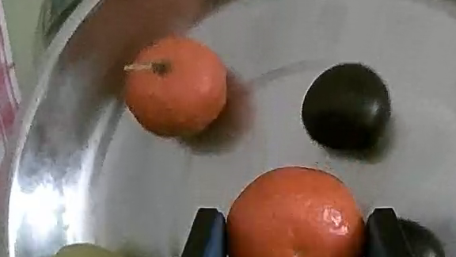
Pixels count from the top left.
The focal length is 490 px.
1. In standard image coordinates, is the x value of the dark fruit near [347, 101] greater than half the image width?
yes
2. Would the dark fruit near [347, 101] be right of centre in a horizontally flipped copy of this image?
no
